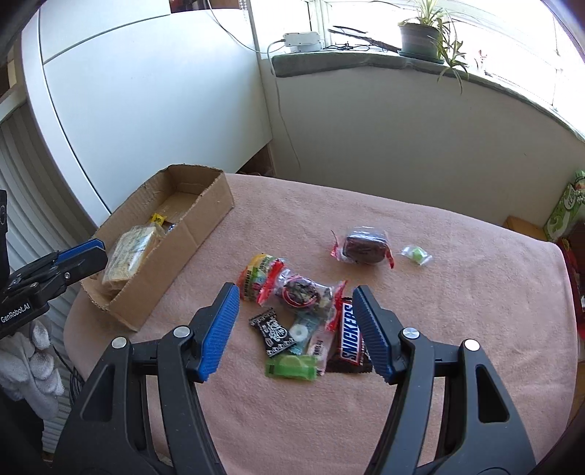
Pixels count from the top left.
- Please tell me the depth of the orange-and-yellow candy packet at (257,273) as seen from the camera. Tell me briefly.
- Looks like 23.2 cm.
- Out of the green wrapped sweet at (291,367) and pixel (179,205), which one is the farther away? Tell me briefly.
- Pixel (179,205).
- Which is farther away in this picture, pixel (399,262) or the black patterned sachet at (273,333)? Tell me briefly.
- Probably pixel (399,262).
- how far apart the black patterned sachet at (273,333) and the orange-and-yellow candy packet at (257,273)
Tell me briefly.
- Roughly 6.5 cm.
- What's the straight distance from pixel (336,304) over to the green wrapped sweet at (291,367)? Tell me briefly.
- Estimated: 7.3 cm.
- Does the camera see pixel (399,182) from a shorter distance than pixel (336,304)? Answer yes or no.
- no
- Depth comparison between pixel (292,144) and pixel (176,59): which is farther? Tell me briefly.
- Looks like pixel (292,144).
